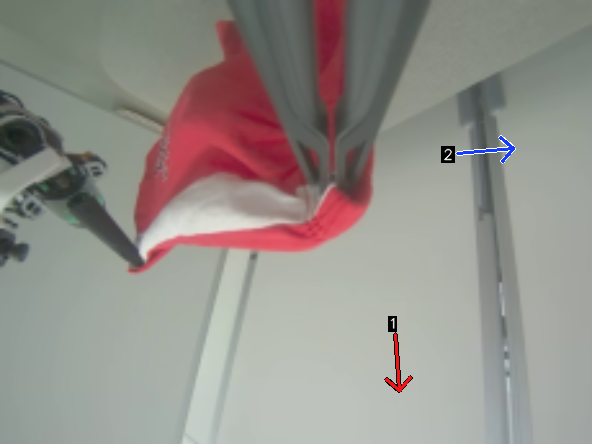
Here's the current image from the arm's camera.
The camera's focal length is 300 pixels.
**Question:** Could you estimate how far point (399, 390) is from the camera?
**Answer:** Point (399, 390) sits about 27.0 inches away.

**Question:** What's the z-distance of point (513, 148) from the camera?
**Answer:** That's 23.7 inches.

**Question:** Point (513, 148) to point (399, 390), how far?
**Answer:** Close to 23.7 inches.

